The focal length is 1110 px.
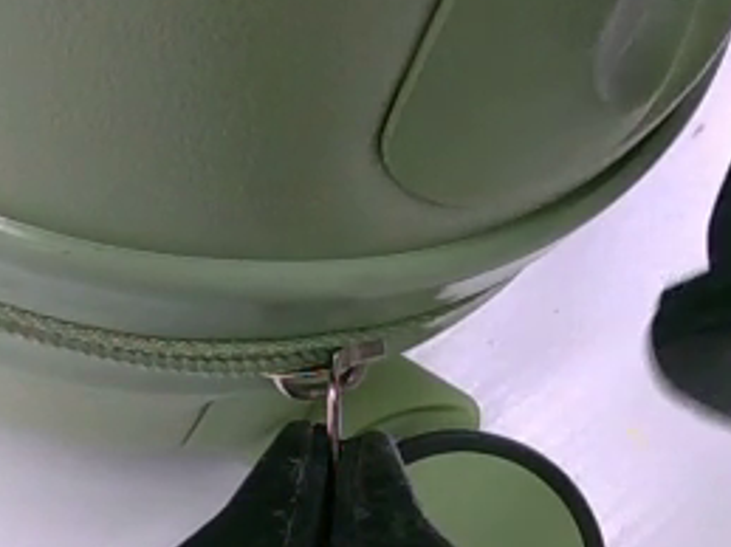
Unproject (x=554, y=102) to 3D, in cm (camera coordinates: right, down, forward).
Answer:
(2.0, -1.8, 11.6)

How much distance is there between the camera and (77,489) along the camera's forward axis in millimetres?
238

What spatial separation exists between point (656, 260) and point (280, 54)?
0.741 ft

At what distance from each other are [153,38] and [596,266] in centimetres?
21.9

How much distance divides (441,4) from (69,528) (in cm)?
17.1

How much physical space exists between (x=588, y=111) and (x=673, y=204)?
0.21 meters

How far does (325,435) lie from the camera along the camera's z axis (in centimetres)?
14.0

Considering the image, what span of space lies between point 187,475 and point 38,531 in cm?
3.4

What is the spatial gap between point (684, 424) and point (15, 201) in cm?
21.6

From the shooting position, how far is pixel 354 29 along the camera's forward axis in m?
0.10

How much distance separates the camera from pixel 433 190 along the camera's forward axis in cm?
12.1

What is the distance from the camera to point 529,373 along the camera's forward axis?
28.1 centimetres

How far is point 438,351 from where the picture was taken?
27.5 centimetres

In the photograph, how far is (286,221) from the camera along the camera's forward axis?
118mm

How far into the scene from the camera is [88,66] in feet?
0.34

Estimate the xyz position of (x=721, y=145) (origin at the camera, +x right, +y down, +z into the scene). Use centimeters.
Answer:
(10.9, -3.9, 33.2)

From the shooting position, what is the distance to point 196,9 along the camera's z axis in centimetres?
9.7

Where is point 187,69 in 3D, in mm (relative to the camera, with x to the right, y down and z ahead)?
(-16, -19, 102)
